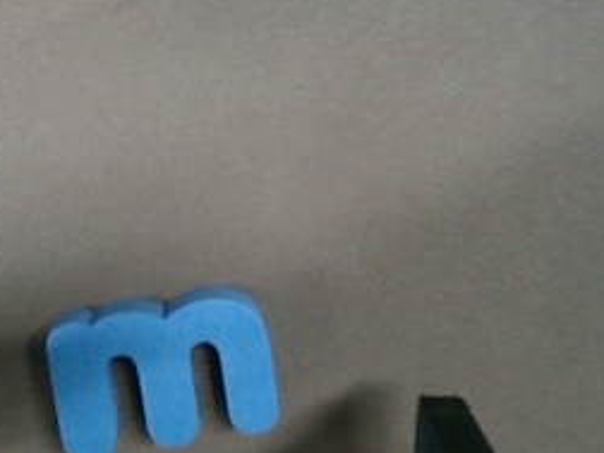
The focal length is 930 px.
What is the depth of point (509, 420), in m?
0.16
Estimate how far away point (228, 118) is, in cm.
15.8
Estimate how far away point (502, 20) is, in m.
0.16
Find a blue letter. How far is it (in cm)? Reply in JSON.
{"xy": [142, 331], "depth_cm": 15.2}
